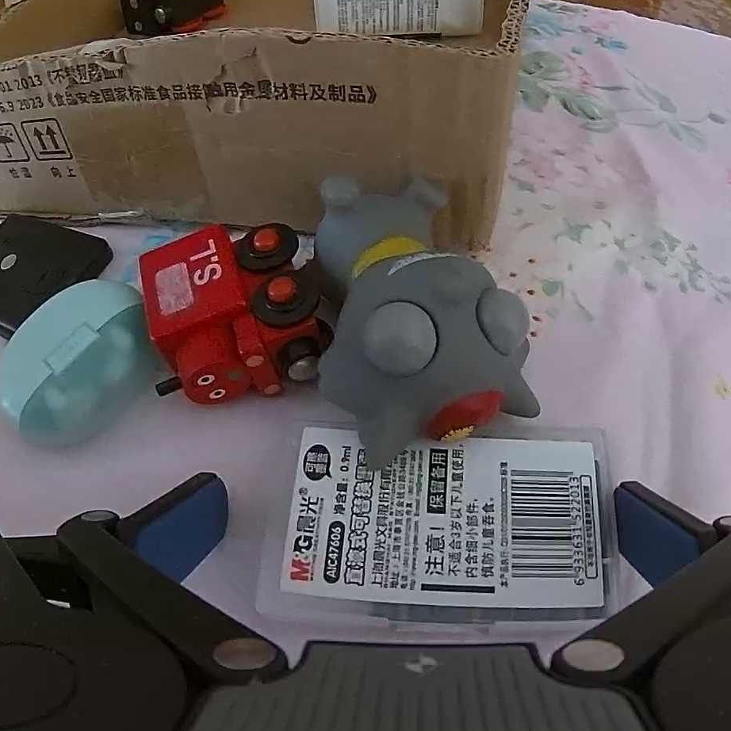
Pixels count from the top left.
### A gripper sweeps horizontally across the image from the right edge to the left edge. Which does it pass first, the red toy train seen at column 231, row 312 or the white barcode label seen at column 464, row 523? Return JSON.
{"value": "the white barcode label"}

### Should the operator aim the camera further right or left to push the red toy train seen at column 231, row 312 out of the frame sooner? Return JSON.
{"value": "right"}

### Picture a shutter sliding up over the image from the bottom. Which gets covered first: the white barcode label seen at column 464, row 523 or the red toy train seen at column 231, row 312? Return JSON.
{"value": "the white barcode label"}

### Which is nearer to bumping into the top border of the picture: the red toy train seen at column 231, row 312 or the white barcode label seen at column 464, row 523? Return JSON.
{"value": "the red toy train"}

